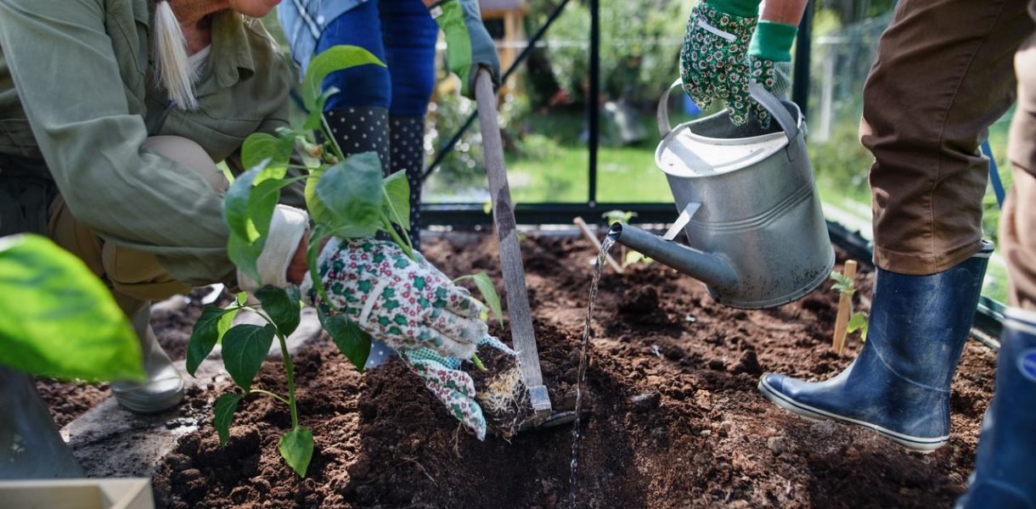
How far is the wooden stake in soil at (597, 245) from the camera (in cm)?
263.1
